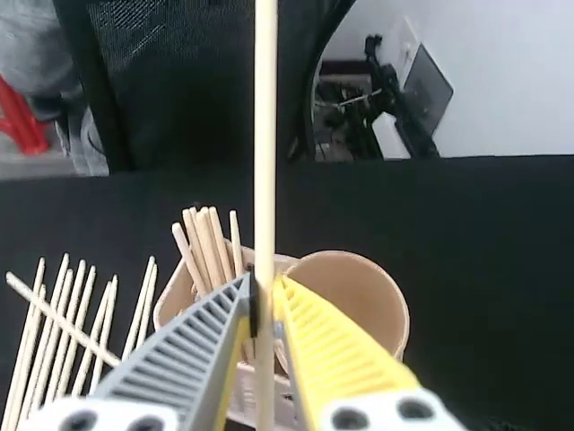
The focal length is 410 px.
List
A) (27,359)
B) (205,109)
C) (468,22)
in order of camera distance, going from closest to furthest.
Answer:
(27,359)
(205,109)
(468,22)

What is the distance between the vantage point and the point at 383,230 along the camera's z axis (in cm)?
49.2

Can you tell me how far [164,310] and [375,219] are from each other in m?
0.307

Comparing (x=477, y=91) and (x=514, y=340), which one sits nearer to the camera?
(x=514, y=340)

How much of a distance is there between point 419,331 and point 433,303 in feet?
0.125

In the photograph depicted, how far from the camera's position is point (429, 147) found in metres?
1.262

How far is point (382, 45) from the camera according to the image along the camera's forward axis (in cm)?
153.1

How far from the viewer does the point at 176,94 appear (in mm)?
604

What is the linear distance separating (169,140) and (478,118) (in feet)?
2.735

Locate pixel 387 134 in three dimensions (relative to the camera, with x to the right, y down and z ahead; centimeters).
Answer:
(36.7, -25.4, 136.9)

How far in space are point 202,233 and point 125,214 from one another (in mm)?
260

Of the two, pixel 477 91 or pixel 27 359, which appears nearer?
pixel 27 359

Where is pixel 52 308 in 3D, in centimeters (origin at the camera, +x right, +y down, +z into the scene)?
(-22.7, 9.9, 41.3)

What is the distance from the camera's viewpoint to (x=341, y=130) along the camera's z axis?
151.0 cm

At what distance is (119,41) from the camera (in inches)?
20.37

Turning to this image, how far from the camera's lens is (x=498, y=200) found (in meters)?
0.531

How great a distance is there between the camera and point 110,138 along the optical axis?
61.8cm

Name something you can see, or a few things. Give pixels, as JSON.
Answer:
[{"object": "top cup", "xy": [351, 296]}]
